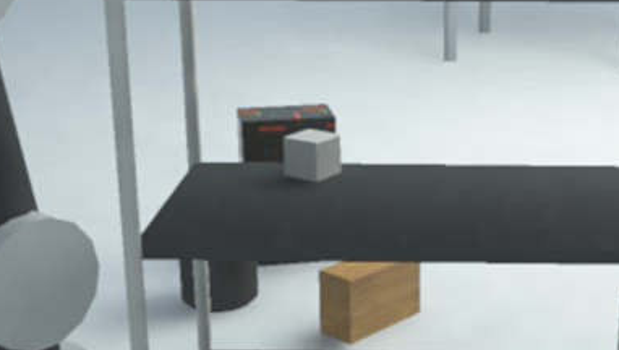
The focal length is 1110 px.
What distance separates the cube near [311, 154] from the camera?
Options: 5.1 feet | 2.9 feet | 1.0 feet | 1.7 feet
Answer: 2.9 feet
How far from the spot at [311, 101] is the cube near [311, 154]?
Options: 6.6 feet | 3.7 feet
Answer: 3.7 feet
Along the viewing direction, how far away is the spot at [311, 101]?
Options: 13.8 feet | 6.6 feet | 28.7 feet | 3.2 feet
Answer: 6.6 feet
